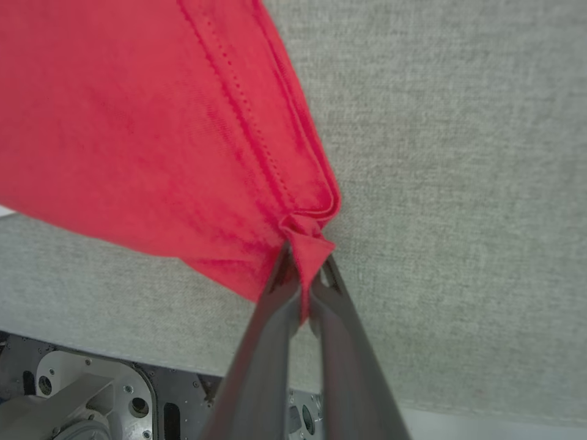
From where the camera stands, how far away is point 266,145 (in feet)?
0.325

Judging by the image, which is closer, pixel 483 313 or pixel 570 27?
pixel 570 27

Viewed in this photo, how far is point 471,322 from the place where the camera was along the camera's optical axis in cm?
10.9

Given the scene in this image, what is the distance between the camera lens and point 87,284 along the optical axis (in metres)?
0.131

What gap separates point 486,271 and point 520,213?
0.88 inches

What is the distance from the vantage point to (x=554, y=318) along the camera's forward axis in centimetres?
10.3

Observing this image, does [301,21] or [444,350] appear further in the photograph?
[444,350]

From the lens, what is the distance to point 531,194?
96 mm

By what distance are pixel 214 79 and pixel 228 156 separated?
0.025 meters

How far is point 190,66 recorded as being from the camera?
0.094m

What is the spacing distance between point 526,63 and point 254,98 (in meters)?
0.084

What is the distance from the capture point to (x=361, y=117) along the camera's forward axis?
0.322 ft

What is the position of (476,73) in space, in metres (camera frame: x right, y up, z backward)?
(0.056, 0.045, -0.090)

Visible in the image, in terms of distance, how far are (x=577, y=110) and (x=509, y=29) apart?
0.033 metres

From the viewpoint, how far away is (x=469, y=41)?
0.089 m

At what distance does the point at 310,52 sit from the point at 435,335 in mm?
109

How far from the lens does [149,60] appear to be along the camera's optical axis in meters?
0.095

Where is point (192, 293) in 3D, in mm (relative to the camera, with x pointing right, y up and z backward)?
(-41, -30, -123)

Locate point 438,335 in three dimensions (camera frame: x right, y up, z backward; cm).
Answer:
(5.4, -4.4, -11.2)

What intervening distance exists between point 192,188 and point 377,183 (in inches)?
2.53
